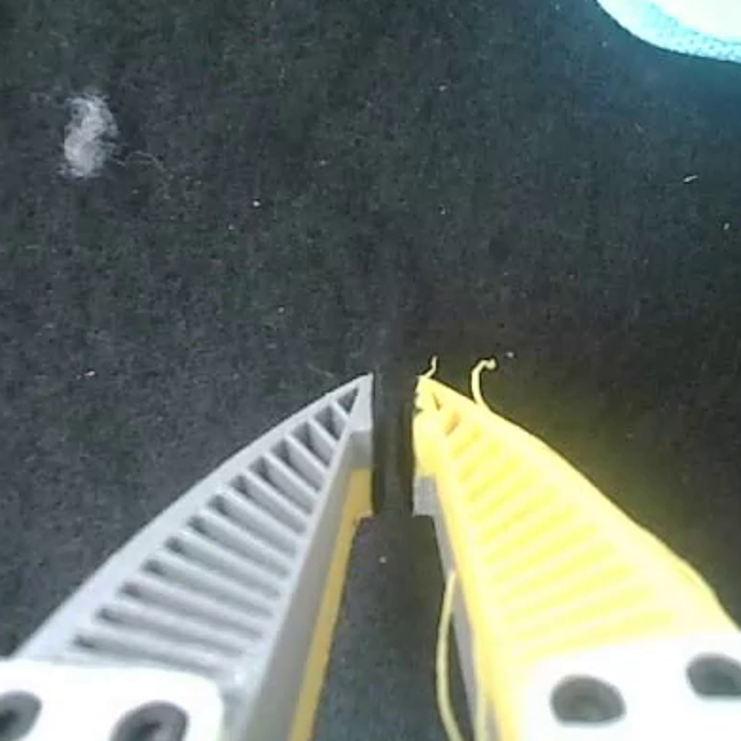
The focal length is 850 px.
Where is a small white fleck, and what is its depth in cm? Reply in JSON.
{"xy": [84, 131], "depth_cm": 18.6}
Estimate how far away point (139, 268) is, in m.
0.178
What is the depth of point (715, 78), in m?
0.166
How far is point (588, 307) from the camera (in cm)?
16.2
